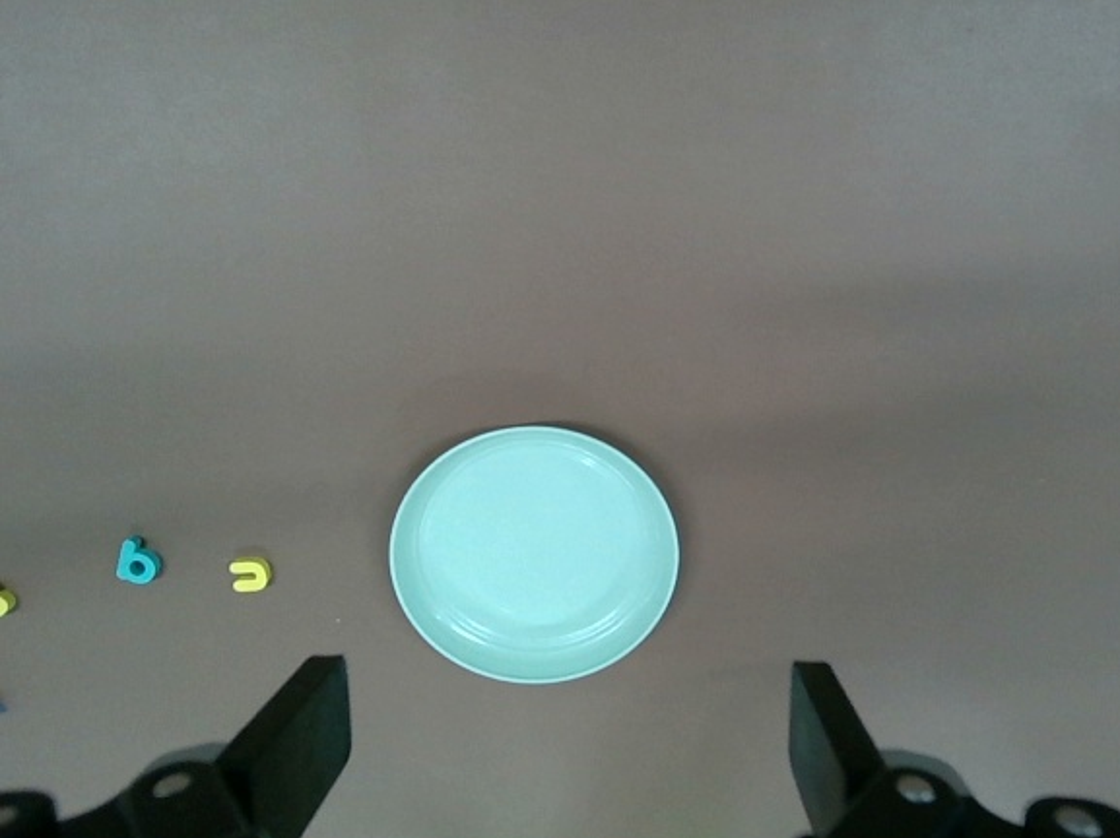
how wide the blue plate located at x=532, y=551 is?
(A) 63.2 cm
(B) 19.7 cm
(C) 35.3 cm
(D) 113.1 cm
(B)
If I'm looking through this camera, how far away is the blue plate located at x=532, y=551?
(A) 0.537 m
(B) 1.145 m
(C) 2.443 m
(A)
